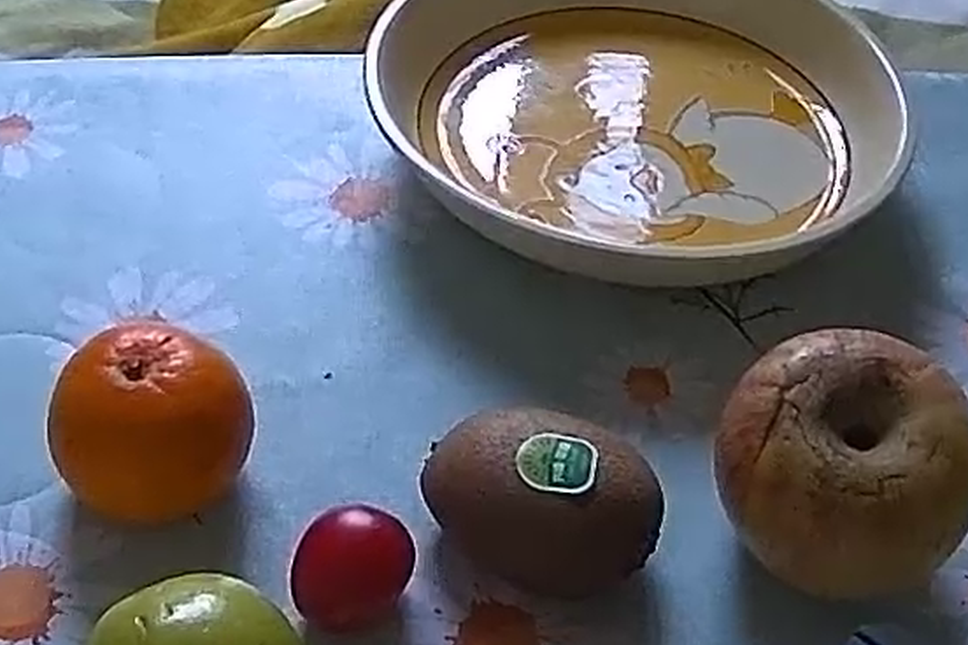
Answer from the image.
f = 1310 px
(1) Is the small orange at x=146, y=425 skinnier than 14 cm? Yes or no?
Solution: Yes.
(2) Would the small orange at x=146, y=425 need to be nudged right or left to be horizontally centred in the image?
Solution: right
